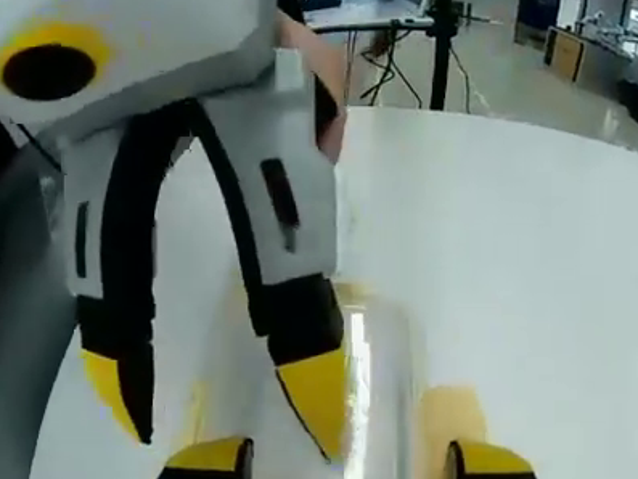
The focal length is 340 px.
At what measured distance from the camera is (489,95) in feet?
8.71

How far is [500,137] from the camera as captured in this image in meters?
0.46

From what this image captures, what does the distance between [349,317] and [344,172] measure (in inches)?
7.94

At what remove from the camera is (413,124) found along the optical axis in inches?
19.31

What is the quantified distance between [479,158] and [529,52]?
6280 millimetres

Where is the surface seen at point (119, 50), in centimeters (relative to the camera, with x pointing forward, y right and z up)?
(6.5, -5.1, 4.9)

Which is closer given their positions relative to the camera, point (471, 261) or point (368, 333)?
point (368, 333)

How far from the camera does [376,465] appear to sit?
17.4cm

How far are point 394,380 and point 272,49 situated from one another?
0.21 metres

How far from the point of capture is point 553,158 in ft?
1.38

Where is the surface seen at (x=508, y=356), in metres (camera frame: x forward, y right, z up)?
(0.216, 0.143, -0.086)

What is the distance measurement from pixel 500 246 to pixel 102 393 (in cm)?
33.1

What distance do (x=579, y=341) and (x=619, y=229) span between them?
8.42 inches

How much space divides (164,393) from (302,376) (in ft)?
0.61

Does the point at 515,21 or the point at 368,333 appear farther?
the point at 515,21

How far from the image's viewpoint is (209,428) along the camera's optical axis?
7.85 inches

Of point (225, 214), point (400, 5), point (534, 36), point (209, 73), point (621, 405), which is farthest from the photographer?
point (534, 36)

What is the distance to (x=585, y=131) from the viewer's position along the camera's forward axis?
2.24 m

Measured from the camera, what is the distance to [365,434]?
0.622ft

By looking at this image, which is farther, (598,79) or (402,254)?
(598,79)

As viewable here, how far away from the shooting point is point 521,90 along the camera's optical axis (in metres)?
2.85

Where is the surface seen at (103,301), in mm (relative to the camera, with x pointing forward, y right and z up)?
(100, -76, -19)

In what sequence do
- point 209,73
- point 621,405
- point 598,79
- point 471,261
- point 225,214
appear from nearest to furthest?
point 209,73 → point 621,405 → point 471,261 → point 225,214 → point 598,79
